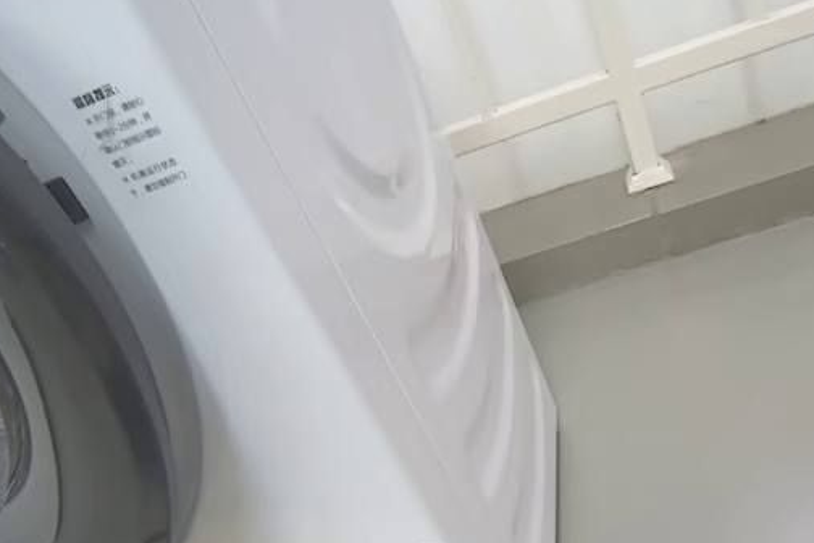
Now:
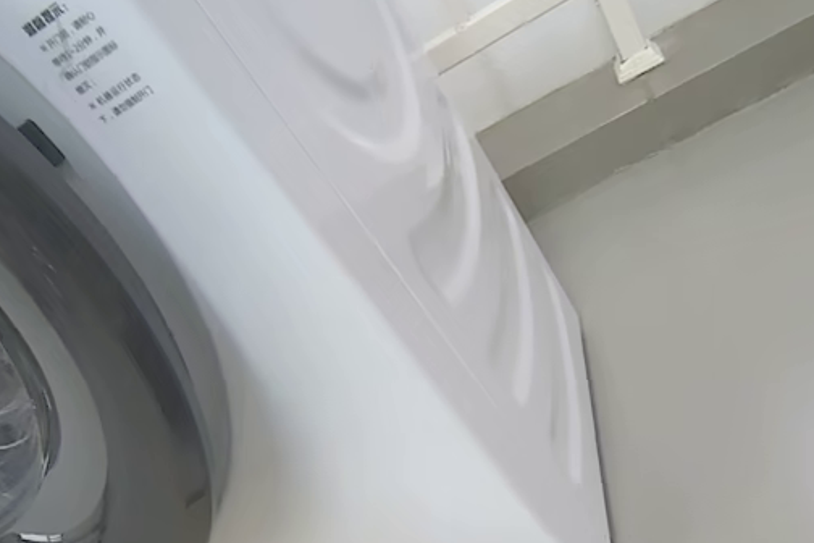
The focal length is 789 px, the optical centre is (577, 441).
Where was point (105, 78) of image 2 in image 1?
[143, 158]
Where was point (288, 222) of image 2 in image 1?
[290, 306]
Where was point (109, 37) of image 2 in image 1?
[153, 123]
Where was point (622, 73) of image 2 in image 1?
[633, 184]
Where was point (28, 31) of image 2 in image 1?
[77, 104]
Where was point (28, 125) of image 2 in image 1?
[57, 181]
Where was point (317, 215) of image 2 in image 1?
[319, 302]
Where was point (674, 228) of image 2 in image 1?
[660, 337]
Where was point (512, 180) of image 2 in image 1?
[511, 265]
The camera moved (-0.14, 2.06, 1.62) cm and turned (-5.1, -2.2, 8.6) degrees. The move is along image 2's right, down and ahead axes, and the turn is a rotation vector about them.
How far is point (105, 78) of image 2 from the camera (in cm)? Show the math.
Match in image 1: (143, 158)
Lens distortion: too large to triangulate
Estimated depth ~ 29.5 cm
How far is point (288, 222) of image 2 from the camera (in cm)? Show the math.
Match in image 1: (290, 306)
Lens distortion: small
With the camera's turn undone = (290, 306) rotated by (5.1, 2.2, -8.6) degrees = (297, 278)
Disparity in y = 278 - 222 = 56 px
Pixels from centre = 278 - 441 = -163 px
Depth = (focal length * move down - pixels from centre * move ahead) / disparity = (789 * 2.06 - (-163) * 1.62) / 56 = (1625.34 - (-264.06)) / 56 = 1889.4 / 56 = 33.7 cm
